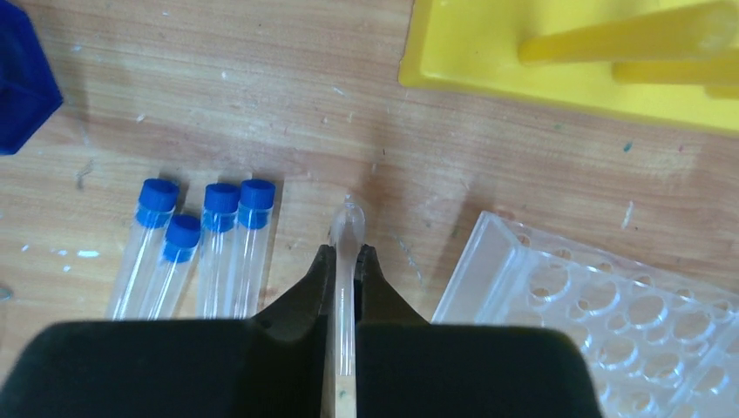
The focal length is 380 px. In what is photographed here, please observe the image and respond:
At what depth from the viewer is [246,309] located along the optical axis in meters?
0.166

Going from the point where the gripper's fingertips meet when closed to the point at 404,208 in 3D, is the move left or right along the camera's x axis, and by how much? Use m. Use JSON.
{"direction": "right", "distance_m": 0.022}

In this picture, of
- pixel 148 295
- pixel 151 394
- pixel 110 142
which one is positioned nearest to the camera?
pixel 151 394

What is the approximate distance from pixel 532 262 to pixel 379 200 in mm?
66

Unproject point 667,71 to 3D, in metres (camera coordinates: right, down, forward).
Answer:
(0.082, -0.037, 0.101)

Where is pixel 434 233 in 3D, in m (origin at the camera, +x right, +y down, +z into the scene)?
(0.028, 0.011, 0.155)

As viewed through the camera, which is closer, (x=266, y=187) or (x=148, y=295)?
(x=266, y=187)

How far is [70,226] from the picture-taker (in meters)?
0.155

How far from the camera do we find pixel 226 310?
6.56 inches

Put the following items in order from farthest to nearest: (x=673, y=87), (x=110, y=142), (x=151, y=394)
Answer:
(x=110, y=142) → (x=673, y=87) → (x=151, y=394)

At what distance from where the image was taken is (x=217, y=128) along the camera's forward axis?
14.1 centimetres

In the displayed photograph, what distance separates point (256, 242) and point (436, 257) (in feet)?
0.248

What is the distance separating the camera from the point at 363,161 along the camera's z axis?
0.145 meters

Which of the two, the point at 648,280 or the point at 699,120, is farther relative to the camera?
the point at 648,280

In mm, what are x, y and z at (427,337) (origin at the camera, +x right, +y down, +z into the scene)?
(5, 11, 33)

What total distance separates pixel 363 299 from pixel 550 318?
107 mm

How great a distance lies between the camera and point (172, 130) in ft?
0.465

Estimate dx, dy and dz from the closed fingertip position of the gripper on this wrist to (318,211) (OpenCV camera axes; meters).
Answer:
(-0.013, -0.018, 0.003)

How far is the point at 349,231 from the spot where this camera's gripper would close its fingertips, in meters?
0.010

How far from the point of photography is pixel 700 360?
169 mm

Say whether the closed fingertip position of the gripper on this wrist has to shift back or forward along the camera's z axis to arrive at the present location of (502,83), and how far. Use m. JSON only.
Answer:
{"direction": "back", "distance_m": 0.028}

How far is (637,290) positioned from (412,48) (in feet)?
0.451

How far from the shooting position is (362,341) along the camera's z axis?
3.3 cm

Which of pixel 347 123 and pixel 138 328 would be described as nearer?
pixel 138 328

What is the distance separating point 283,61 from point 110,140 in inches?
2.95

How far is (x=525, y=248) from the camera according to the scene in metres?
0.145

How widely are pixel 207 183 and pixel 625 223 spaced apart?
17.0 cm
